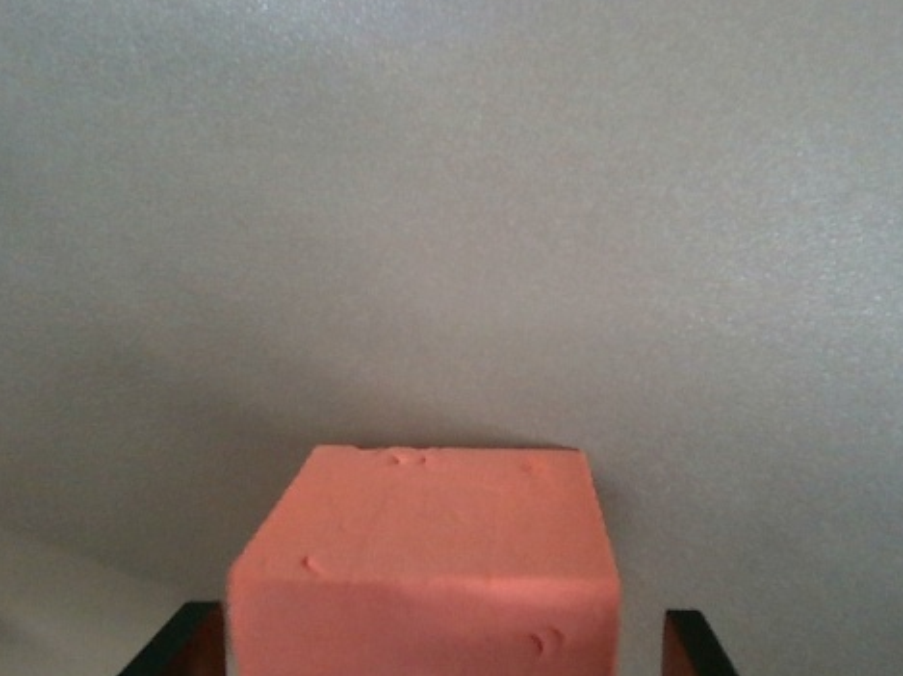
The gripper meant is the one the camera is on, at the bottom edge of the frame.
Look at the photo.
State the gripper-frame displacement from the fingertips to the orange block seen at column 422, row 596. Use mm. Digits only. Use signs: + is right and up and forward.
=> [0, 30, -46]
